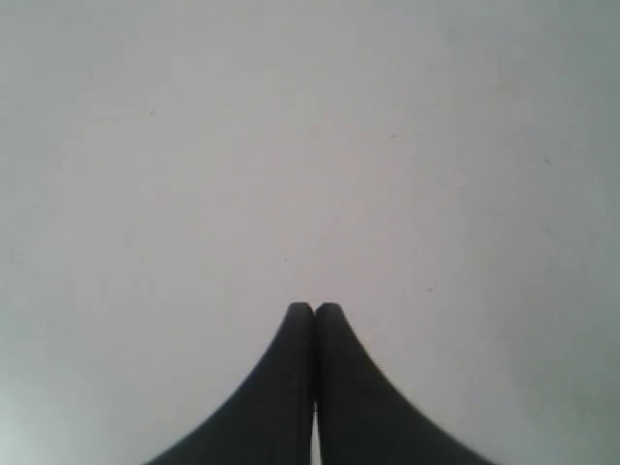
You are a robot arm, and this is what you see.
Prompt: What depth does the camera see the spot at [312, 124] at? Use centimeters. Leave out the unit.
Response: 30.3

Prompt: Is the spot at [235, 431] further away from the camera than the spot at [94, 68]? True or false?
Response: False

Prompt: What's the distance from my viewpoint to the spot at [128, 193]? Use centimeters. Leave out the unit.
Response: 34.3

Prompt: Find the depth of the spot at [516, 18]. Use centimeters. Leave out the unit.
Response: 27.4

